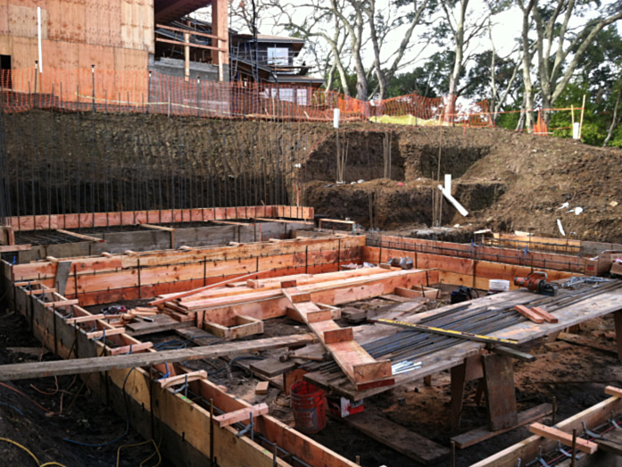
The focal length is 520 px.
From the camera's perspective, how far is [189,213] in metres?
13.3

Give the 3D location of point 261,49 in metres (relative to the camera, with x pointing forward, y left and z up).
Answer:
(34.78, 3.34, 12.30)

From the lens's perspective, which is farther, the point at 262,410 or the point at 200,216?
the point at 200,216

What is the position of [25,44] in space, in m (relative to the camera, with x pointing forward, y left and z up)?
(17.51, 9.61, 6.37)

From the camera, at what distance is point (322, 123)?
845 inches

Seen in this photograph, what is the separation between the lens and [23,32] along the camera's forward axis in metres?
17.5

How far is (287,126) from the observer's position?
19.9 meters

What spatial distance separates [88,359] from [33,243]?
606 cm

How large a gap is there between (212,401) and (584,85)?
38458 mm

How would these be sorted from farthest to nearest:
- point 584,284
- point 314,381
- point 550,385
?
point 584,284, point 550,385, point 314,381

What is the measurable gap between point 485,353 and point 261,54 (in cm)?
3315

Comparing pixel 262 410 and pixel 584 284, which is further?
pixel 584 284

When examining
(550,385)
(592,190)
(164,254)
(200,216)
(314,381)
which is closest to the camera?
(314,381)

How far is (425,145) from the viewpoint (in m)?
21.3

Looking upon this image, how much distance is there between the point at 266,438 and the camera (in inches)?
157

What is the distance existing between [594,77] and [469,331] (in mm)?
41952

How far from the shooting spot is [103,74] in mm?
18725

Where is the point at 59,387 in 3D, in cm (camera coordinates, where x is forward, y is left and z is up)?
(583, 282, -173)

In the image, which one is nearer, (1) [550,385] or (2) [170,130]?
(1) [550,385]

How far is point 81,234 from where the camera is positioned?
1055 cm

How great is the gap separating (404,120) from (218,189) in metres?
12.4

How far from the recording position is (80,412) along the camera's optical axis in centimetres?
535

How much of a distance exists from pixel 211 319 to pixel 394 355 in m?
3.76
